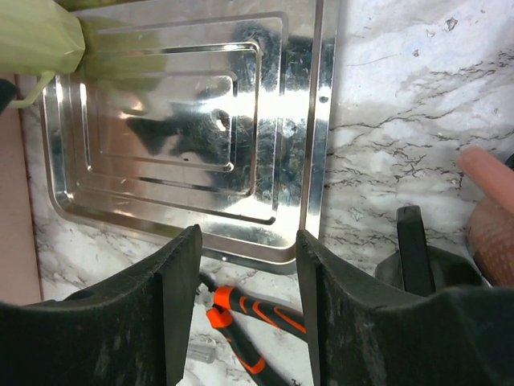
how much left or right till im lined up with the steel tray located at (x=188, y=120)
Answer in a sentence.
Lining my fingers up with the steel tray located at (x=188, y=120) takes a sideways move of 6.2cm left.
how much left or right till im lined up with the yellow mug located at (x=42, y=38)
Answer in a sentence.
Lining my fingers up with the yellow mug located at (x=42, y=38) takes a sideways move of 20.0cm left.
i need the depth for the yellow mug located at (x=42, y=38)
Answer in a sentence.
The camera depth at the yellow mug located at (x=42, y=38) is 29.6cm.
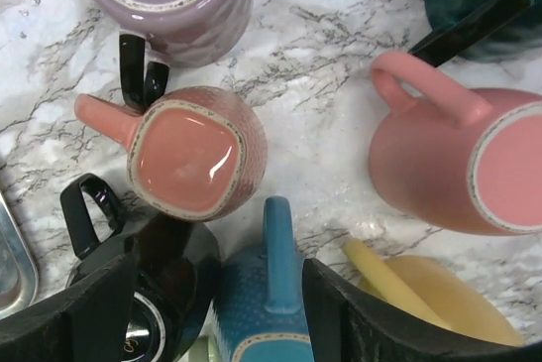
how much left or right till im lined up with the mug located at (x=459, y=153)
Answer in a sentence.
Lining my fingers up with the mug located at (x=459, y=153) takes a sideways move of 10.9cm right.
i need the depth for the mug located at (x=459, y=153)
Tell me briefly.
The camera depth at the mug located at (x=459, y=153) is 17.4cm.
